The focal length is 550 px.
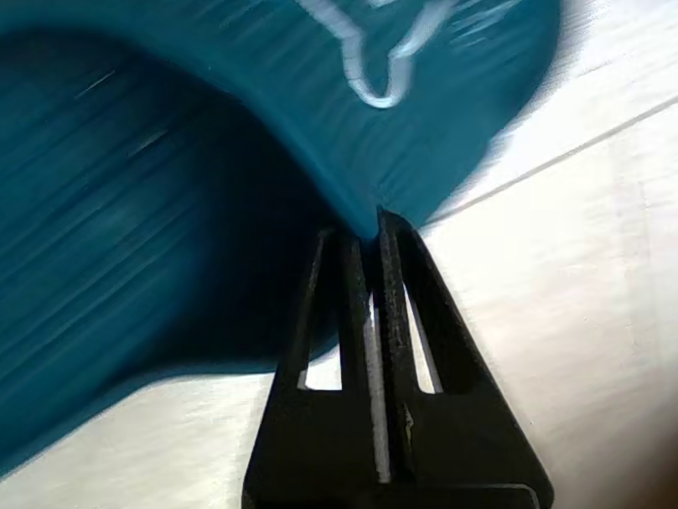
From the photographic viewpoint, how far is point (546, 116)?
0.225 meters

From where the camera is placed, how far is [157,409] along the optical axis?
0.666ft

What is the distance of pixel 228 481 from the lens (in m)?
0.227

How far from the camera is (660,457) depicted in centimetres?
33.6

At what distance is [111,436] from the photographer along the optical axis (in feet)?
0.653

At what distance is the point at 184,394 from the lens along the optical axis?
206 mm

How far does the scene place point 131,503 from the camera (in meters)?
0.212

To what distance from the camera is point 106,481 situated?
0.204m
